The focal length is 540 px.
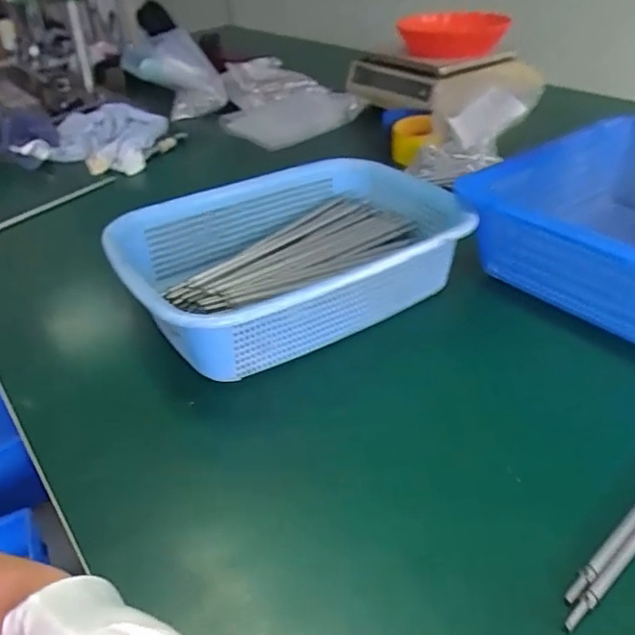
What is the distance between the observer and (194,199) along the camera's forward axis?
58.3 centimetres

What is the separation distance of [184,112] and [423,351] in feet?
2.23

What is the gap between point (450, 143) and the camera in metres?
0.81

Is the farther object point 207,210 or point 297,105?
point 297,105

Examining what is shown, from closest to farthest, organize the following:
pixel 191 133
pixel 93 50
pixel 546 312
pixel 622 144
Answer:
pixel 546 312
pixel 622 144
pixel 191 133
pixel 93 50

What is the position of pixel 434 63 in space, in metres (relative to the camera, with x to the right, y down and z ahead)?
(0.196, -0.426, 0.915)

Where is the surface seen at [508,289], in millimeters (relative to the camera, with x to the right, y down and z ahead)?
(207, -31, 589)

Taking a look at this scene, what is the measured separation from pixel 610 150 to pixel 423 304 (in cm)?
31.9

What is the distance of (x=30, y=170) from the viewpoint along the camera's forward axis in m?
0.85

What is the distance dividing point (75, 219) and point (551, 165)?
61.8cm

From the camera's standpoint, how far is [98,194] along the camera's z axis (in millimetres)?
771

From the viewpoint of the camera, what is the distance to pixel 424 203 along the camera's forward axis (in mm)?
612

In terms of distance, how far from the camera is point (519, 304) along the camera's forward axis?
0.58 metres

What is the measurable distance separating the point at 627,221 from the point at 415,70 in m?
0.43

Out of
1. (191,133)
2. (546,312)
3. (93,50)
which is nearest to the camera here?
(546,312)

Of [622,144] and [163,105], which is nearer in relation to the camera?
[622,144]

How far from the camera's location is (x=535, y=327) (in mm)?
571

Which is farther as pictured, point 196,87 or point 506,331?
point 196,87

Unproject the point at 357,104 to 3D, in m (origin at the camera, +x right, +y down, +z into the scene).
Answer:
(0.072, -0.386, 0.986)

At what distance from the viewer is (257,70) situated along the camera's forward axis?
1.06 meters

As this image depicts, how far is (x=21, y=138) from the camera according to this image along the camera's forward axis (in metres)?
0.86

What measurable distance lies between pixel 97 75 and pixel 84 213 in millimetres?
587

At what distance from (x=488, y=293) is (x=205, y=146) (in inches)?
22.91
